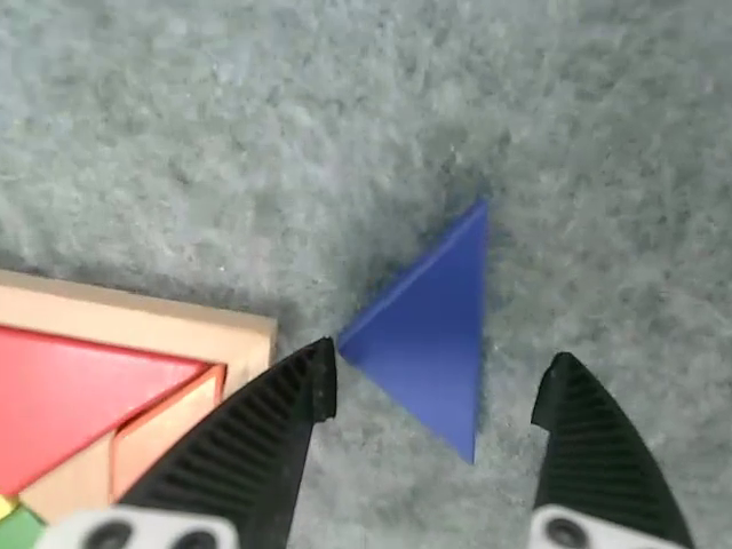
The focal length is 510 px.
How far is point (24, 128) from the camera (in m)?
0.120
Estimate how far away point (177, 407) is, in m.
0.128
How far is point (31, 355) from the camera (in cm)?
12.6
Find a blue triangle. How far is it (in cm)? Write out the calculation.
Pixel: (415, 342)
Edges: (348, 326), (482, 331)
Size in pixels = √((482 - 348)² + (331 - 326)²) = 134 px
Real size ≈ 3.3 cm
Depth = focal length · real size / size in pixels = 510 · 3.3 / 134 = 12.6 cm
